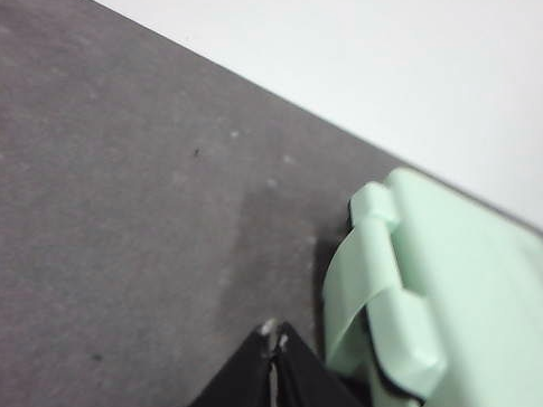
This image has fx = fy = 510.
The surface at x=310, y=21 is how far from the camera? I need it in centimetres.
66.7 centimetres
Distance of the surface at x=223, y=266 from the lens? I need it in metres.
0.346 metres
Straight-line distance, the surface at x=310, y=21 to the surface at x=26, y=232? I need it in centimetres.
49.2 centimetres
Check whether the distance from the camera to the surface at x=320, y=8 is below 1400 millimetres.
yep
